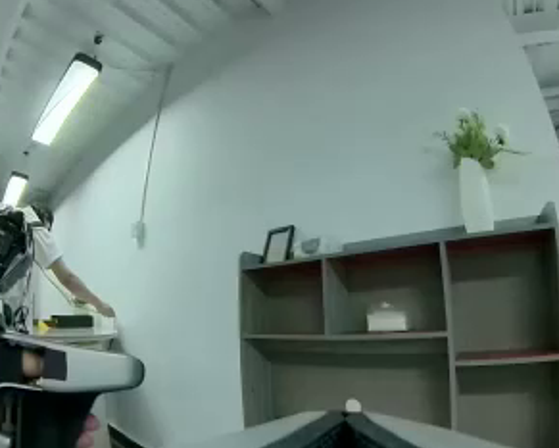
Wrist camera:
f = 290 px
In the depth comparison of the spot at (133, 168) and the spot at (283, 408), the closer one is the spot at (283, 408).
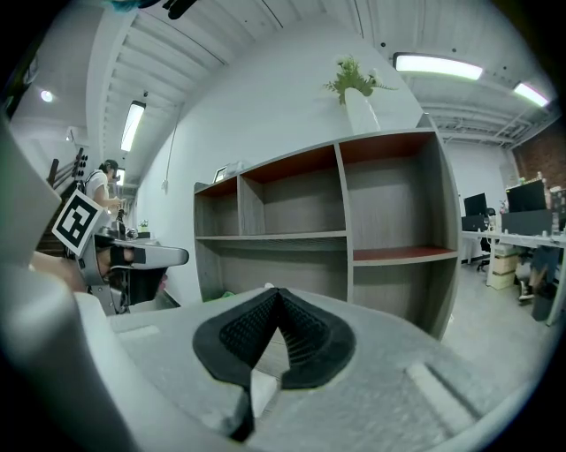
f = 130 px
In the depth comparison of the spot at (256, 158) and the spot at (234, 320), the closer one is the spot at (234, 320).
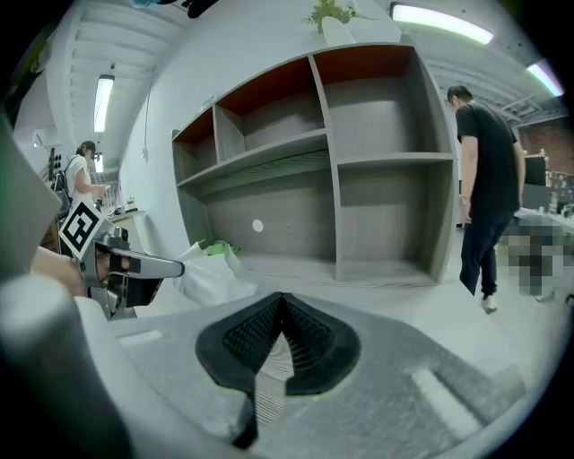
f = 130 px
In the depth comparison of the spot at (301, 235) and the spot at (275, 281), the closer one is the spot at (275, 281).
